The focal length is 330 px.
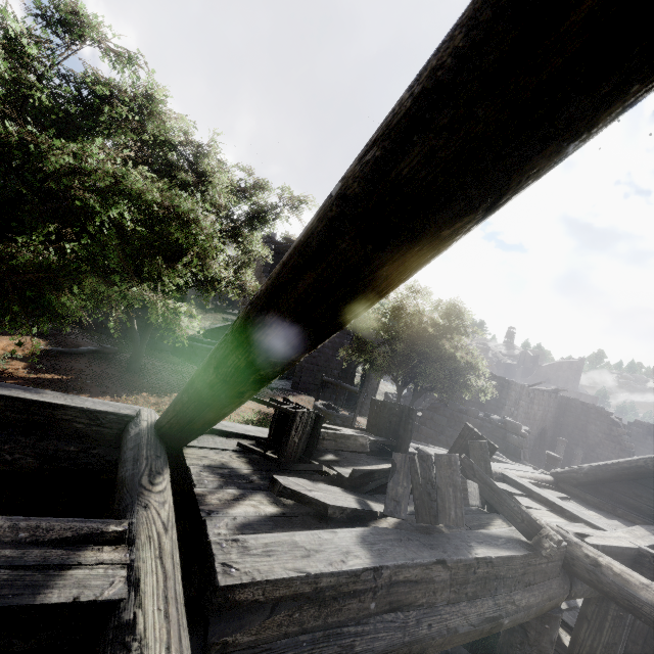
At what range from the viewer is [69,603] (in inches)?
58.0

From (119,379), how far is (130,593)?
10404 mm

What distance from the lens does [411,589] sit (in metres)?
2.59

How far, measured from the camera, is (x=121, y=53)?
15.7 ft

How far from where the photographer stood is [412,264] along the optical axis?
1.12m

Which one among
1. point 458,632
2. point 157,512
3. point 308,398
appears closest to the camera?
point 157,512

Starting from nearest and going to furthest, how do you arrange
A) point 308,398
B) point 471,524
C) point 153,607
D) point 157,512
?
point 153,607 → point 157,512 → point 471,524 → point 308,398

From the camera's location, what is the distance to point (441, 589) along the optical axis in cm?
276

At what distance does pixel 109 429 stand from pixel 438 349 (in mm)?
13411

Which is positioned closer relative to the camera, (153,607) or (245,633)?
(153,607)

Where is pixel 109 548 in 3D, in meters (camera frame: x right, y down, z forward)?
(-1.22, 1.24, 1.84)

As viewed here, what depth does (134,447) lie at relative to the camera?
118 inches

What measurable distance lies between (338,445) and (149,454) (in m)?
2.26

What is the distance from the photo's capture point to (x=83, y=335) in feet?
41.4

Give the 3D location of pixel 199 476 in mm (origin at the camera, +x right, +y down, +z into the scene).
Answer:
(-1199, 1411, 3082)

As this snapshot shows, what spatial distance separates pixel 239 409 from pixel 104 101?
8914 millimetres

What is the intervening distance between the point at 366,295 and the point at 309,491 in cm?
228

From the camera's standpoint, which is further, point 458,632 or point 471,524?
point 471,524

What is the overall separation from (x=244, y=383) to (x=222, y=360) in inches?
8.1

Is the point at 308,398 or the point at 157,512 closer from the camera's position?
the point at 157,512

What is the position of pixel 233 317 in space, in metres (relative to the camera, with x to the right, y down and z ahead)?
(-15.11, -1.57, 52.84)

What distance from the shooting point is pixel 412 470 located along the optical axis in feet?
10.2

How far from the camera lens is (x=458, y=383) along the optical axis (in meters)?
15.3
